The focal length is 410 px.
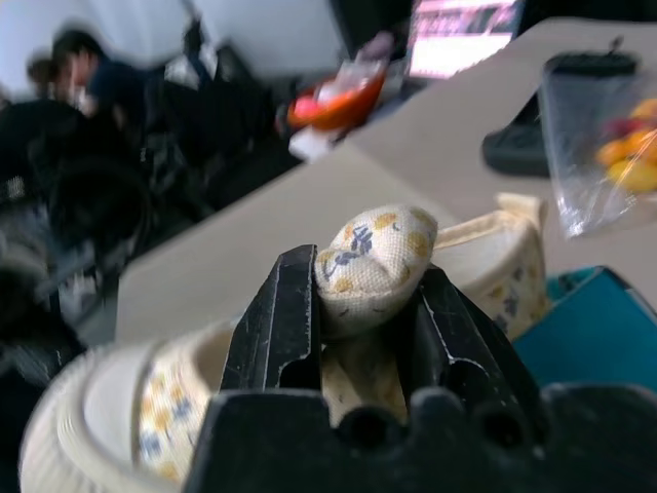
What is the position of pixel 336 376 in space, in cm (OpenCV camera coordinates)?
(0.2, 2.6, 8.0)

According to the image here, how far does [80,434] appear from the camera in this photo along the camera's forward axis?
0.12 meters

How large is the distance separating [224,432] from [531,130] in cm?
43.4

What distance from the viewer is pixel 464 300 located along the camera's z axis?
7.4 cm

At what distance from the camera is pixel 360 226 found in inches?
3.14

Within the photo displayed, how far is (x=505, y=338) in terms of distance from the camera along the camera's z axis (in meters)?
0.07

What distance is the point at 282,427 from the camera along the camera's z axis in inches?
2.20

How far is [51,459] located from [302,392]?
4.12 inches

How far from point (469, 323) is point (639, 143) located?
0.34m

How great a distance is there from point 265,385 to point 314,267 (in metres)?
0.02

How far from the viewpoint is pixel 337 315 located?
7.4 centimetres

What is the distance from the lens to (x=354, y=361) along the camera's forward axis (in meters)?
0.08

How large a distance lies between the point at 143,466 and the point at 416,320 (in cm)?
8.6

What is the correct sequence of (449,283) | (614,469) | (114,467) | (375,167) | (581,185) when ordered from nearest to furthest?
(614,469), (449,283), (114,467), (581,185), (375,167)

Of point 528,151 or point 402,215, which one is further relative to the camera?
point 528,151

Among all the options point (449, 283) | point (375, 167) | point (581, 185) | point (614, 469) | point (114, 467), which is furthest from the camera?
point (375, 167)

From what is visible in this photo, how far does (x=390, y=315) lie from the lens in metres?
0.07

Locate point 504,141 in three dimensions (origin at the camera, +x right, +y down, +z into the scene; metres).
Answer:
(0.183, -0.106, 0.408)

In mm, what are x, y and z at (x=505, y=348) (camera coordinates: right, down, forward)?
(31, 17, 68)

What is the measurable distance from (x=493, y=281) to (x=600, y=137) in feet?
1.01

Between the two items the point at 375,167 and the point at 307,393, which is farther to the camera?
the point at 375,167

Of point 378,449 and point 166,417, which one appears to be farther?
point 166,417

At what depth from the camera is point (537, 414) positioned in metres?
0.06
